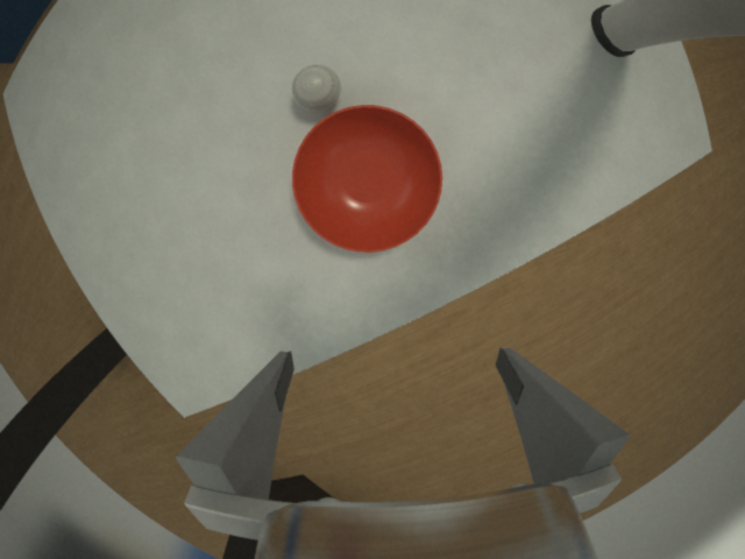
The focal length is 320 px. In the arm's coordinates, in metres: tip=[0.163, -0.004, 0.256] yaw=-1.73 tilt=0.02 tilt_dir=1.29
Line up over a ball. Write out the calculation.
Ball: pixel (316, 87)
Spot straight below the gripper: (382, 206)
Gap right in the image ≈ -0.076 m
Gap up in the image ≈ 0.149 m
Image right, in the arm's axes = (cos(yaw), sin(yaw)) = (cos(-1.73), sin(-1.73)) = (-0.159, -0.987)
Image up, in the arm's axes = (-sin(yaw), cos(yaw)) = (0.987, -0.159)
Move = gap right × image right + gap up × image up = -0.076 × (-0.159, -0.987) + 0.149 × (0.987, -0.159) = (0.159, 0.051) m
Target = tip + move = (0.163, -0.004) + (0.159, 0.051) = (0.322, 0.047) m
Distance to move = √(0.159² + 0.051²) = 0.167 m
Lined up before the move (within 0.02 m)? 0.167 ≥ 0.02, so no
